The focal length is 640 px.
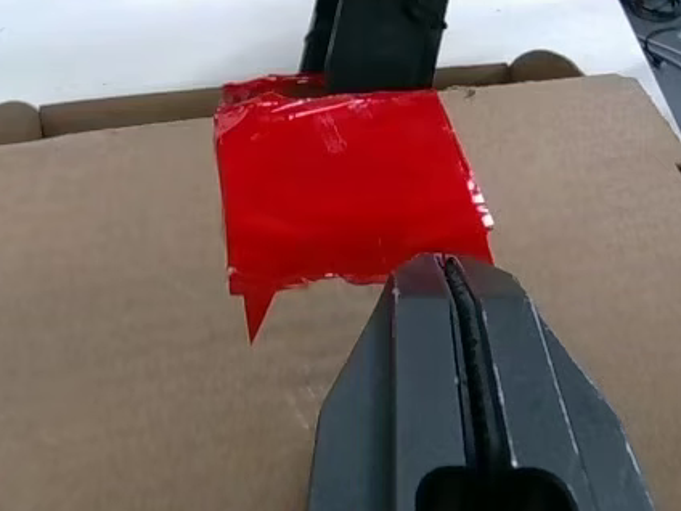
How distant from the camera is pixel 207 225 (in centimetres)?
12.1

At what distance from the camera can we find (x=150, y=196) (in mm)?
126

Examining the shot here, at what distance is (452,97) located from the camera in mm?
148

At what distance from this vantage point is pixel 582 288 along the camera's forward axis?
0.113 m

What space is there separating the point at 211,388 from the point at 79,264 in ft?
0.124

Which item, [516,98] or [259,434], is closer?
[259,434]

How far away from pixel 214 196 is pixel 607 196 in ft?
0.260

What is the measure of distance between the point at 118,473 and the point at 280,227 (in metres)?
0.049

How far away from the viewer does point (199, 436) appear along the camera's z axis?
0.097 m

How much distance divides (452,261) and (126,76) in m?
0.170

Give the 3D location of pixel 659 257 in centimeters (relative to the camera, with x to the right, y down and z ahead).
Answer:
(6.1, 0.1, 11.7)

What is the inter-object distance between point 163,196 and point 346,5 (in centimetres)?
6.2

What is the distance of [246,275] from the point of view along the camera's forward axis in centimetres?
11.4

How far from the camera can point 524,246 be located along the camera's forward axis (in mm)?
118

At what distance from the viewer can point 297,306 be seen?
110 mm

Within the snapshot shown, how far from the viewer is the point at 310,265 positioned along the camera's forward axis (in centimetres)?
11.5

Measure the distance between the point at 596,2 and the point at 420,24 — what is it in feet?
0.509

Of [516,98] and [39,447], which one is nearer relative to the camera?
[39,447]

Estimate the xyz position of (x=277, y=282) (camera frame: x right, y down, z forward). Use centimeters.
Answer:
(-1.1, 0.5, 11.3)

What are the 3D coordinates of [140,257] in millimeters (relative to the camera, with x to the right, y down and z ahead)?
(-36, 0, 119)
